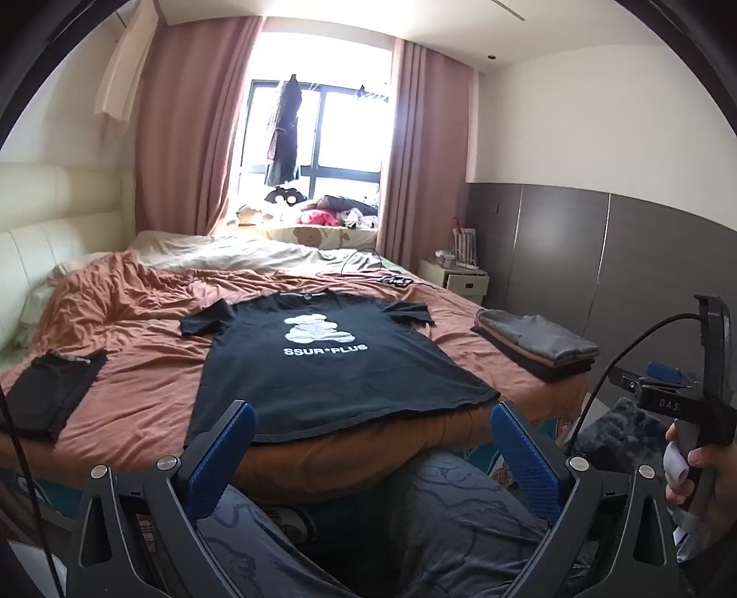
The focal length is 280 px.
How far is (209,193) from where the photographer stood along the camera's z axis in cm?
153.8

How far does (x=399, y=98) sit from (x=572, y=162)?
1.286 metres

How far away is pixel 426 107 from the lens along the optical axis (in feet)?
5.395

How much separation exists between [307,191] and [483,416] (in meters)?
2.111

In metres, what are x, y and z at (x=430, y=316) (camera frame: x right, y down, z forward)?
(0.183, -0.011, 0.867)

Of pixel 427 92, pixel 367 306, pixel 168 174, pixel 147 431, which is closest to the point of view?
pixel 147 431

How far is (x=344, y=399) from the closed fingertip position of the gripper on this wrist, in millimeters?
349

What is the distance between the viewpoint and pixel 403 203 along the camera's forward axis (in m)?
1.901

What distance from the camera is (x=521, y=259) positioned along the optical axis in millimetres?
1915

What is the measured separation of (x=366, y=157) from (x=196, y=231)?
1.458 metres

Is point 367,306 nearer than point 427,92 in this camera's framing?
Yes

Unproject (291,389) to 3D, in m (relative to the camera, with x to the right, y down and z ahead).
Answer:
(-0.140, 0.122, 0.481)

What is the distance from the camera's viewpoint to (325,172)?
2039mm

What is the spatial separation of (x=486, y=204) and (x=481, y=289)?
0.797 metres

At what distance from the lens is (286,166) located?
69.91 inches

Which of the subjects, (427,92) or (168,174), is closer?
(168,174)

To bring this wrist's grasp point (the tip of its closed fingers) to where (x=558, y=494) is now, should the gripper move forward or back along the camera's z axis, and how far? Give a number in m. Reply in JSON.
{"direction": "back", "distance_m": 0.073}

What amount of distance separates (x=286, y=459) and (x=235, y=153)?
6.180 feet

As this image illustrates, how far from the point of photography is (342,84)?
1717mm

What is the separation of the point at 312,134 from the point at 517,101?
1.751m

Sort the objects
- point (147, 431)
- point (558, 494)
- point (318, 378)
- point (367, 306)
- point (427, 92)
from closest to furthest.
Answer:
1. point (558, 494)
2. point (147, 431)
3. point (318, 378)
4. point (367, 306)
5. point (427, 92)

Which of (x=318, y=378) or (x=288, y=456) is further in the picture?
(x=318, y=378)

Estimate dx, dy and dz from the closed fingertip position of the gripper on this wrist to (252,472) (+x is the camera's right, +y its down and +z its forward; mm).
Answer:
(-156, 166, 184)

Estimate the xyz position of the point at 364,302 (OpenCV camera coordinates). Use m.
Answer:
(-0.022, -0.059, 0.937)

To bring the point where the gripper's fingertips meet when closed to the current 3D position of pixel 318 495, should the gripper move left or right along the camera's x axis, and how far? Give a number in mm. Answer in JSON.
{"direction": "left", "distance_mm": 74}

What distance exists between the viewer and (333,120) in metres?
1.891

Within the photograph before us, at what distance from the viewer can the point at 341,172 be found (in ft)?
6.796
